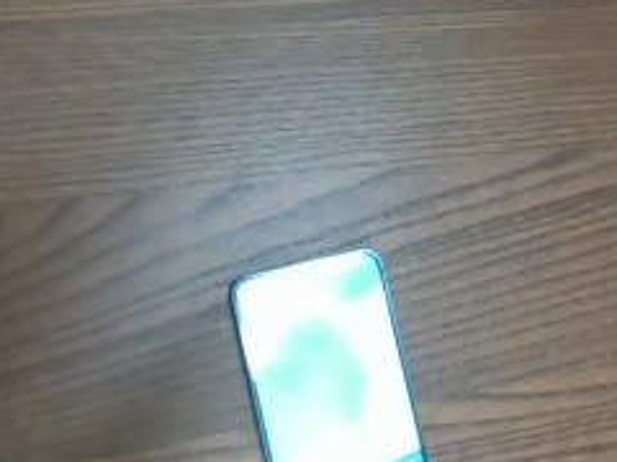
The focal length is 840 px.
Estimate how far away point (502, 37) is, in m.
0.468
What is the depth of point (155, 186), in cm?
40.6
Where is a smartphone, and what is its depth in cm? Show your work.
Position in the image: (322, 355)
Endpoints: (262, 446), (413, 413)
Apparent size = sqrt((413 - 262)^2 + (446 - 413)^2) = 155 px
Real size ≈ 7.4 cm
Depth = focal length * real size / apparent size = 840 * 7.4 / 155 = 40.1 cm
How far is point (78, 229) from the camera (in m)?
0.394
